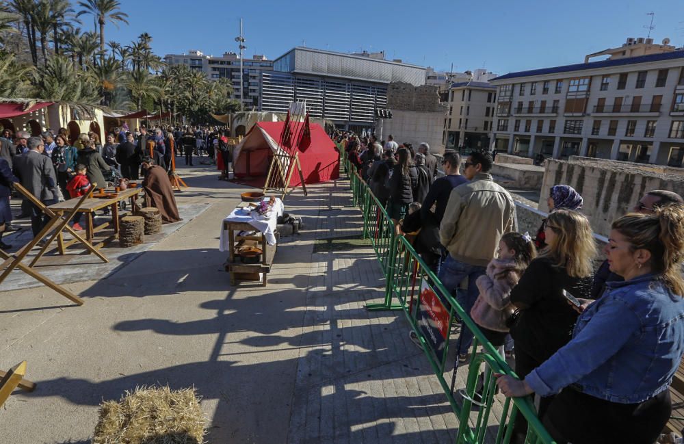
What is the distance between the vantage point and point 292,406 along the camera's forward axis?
132 inches

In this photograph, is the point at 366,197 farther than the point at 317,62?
No

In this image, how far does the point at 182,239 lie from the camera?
7922mm

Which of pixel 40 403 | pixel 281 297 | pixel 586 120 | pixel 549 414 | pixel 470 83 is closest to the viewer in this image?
pixel 549 414

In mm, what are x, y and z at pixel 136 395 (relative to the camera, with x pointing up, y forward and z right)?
(-1250, 2699, -1478)

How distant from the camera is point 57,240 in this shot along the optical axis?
7.02 metres

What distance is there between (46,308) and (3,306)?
0.57 meters

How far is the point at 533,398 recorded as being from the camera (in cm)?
279

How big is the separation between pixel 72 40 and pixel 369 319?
46.9m

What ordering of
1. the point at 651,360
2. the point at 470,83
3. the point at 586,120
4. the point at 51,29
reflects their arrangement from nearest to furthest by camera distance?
1. the point at 651,360
2. the point at 51,29
3. the point at 586,120
4. the point at 470,83

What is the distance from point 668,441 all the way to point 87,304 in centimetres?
607

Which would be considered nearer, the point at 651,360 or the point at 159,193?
the point at 651,360

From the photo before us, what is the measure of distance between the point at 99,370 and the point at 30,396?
54 centimetres

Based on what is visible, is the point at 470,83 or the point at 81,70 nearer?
the point at 81,70

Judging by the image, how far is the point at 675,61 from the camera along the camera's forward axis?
3959 cm

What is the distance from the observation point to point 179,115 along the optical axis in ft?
171

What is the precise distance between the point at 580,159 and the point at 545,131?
3462cm

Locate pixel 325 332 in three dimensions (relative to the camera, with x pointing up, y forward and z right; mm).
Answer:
(-1342, 4574, -196)

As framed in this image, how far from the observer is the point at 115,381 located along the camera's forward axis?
3.60 metres

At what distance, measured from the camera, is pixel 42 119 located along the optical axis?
17.5 meters

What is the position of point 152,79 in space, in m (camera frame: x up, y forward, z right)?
(15.57, 41.06, -20.70)

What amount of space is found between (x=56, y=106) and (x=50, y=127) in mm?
1044

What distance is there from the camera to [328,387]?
358 centimetres
